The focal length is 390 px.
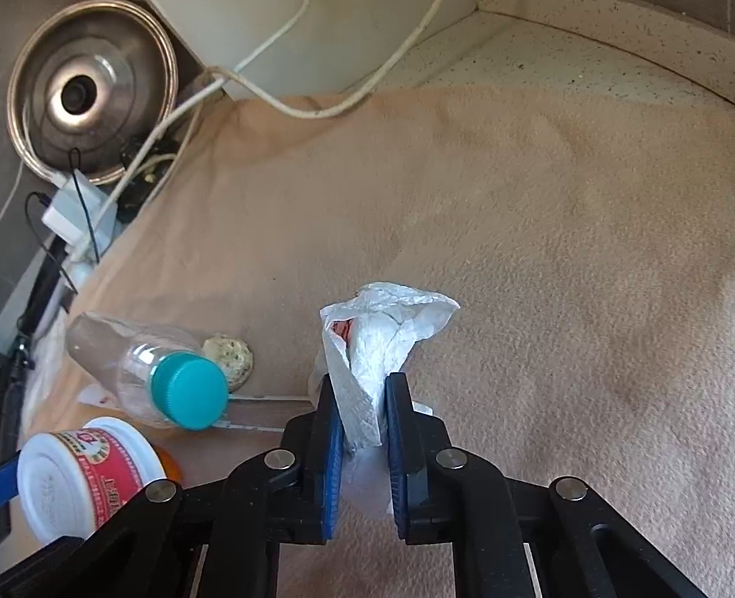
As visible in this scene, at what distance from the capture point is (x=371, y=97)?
0.848ft

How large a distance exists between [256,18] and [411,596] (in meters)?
0.40

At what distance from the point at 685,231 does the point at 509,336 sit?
0.303 feet

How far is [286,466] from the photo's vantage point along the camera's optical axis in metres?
0.08

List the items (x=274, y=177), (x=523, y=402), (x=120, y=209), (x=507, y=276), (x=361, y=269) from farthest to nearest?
(x=120, y=209)
(x=274, y=177)
(x=361, y=269)
(x=507, y=276)
(x=523, y=402)

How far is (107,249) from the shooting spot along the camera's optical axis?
356mm

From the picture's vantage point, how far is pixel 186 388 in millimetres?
141

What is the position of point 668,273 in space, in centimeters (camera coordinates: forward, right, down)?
(12.0, 11.9, -0.9)

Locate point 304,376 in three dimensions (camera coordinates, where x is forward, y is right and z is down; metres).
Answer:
(0.184, -0.030, 0.038)

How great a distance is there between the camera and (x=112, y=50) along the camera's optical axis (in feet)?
1.25

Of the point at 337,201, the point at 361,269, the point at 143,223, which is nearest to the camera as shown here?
the point at 361,269

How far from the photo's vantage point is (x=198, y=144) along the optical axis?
1.197 feet

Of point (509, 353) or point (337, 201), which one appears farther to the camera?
point (337, 201)

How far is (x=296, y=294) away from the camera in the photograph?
0.21 m

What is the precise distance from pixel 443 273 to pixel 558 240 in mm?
55

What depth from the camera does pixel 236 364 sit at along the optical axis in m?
0.20

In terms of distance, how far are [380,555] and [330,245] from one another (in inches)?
6.36

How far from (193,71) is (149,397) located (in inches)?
21.17

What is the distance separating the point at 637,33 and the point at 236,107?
345 millimetres

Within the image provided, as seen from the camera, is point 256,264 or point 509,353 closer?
point 509,353

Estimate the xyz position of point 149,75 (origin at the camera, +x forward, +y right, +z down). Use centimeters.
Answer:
(43.4, -31.8, -32.1)

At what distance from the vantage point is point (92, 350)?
18.9 cm

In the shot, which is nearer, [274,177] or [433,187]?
[433,187]
